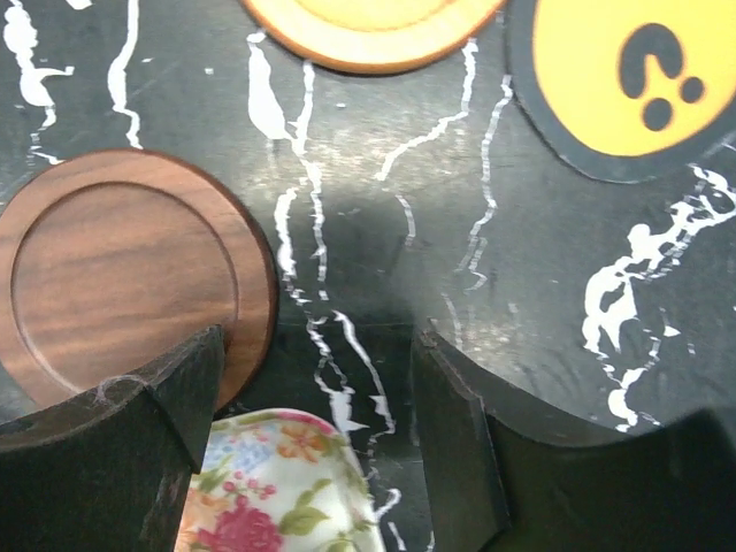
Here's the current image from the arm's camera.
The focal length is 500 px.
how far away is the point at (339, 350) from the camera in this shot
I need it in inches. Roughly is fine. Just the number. 6
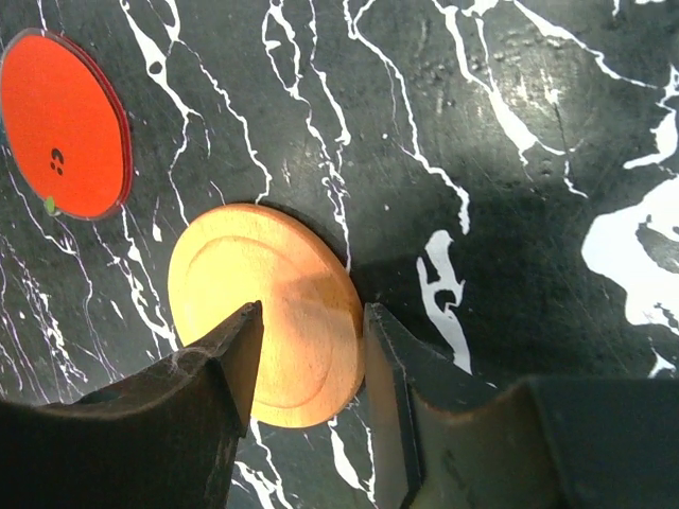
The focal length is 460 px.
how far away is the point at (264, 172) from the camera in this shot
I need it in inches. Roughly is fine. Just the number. 6
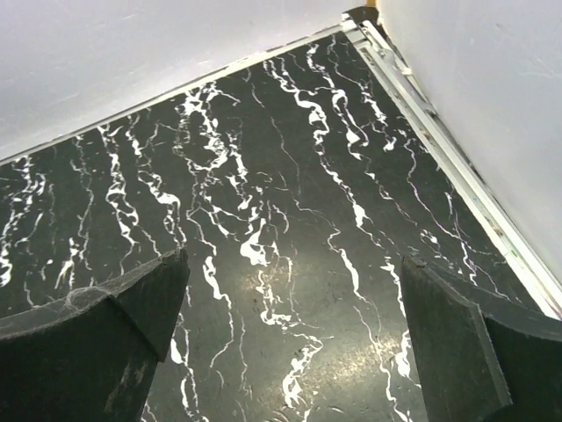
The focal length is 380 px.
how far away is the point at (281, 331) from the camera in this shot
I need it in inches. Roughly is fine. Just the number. 15
